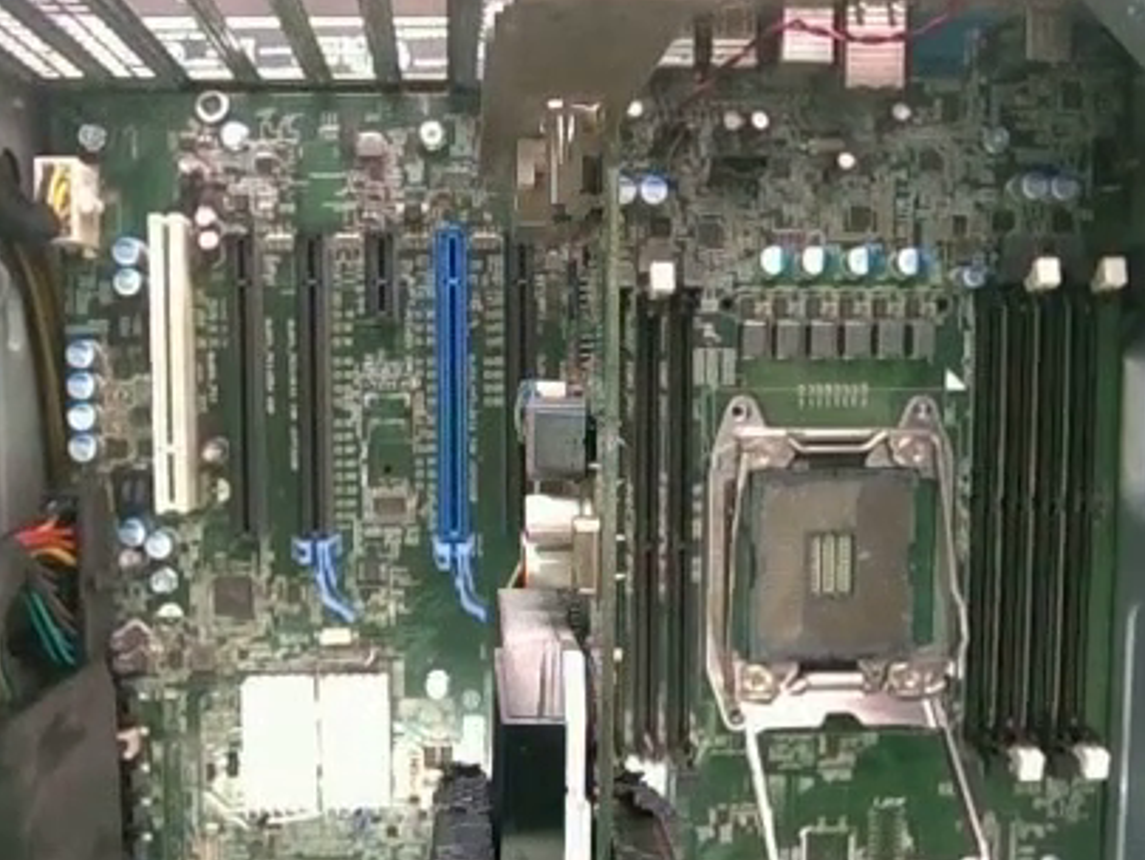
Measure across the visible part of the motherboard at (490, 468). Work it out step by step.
True size ~ 31.6 cm
Opposite edges: (74, 457), (1111, 485)
Size in pixels = sqrt((1111 - 74)**2 + (485 - 457)**2) = 1037 px
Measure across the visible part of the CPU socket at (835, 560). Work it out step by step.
True size ~ 7.8 cm
Opposite edges: (708, 560), (956, 560)
Size in pixels = 956 - 708 = 248 px
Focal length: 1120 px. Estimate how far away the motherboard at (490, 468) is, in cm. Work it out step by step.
Depth = focal length * true size / size in pixels = 1120 * 31.6 / 1037 = 34.1 cm
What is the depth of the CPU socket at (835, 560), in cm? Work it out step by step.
Depth = focal length * true size / size in pixels = 1120 * 7.8 / 248 = 35.2 cm
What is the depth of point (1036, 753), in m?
0.334
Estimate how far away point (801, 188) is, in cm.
33.5
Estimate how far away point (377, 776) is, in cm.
34.0
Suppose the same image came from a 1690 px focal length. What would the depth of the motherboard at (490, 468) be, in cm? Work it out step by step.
Depth = focal length * true size / size in pixels = 1690 * 31.6 / 1037 = 51.5 cm
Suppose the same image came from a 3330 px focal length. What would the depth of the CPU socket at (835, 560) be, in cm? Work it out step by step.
Depth = focal length * true size / size in pixels = 3330 * 7.8 / 248 = 104.7 cm
